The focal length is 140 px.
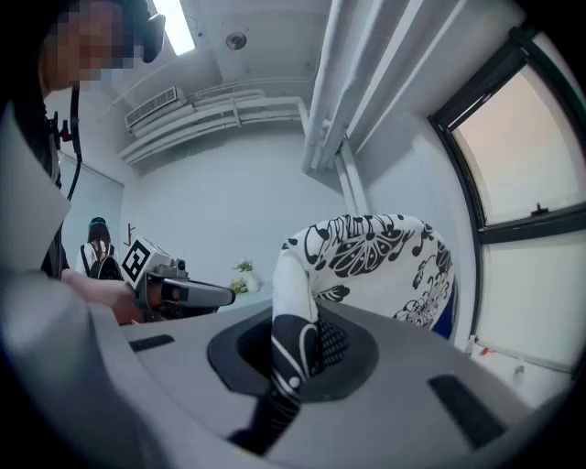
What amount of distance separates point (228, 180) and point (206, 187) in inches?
11.87

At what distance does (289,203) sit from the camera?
162.8cm

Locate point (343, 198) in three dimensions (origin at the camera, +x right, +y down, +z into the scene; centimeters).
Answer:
(62.5, -42.9, 172.5)

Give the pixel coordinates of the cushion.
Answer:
(385, 252)

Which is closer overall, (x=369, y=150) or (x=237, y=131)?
(x=369, y=150)

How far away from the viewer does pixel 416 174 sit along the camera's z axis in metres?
0.703

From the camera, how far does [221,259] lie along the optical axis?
1.450 meters

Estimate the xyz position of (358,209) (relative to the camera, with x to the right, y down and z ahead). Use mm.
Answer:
(548, -191, 1142)

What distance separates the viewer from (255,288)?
3.932 feet

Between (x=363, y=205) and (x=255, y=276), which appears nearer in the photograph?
(x=363, y=205)

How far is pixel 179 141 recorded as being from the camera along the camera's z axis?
1.353 meters

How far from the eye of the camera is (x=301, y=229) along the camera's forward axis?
1.603 metres

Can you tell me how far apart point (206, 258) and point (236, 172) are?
3.663ft

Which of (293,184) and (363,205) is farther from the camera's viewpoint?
(293,184)

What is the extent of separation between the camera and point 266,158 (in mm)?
1666

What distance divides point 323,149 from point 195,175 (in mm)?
1649

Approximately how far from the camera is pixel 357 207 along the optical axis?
1.153 metres

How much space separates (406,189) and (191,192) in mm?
2254
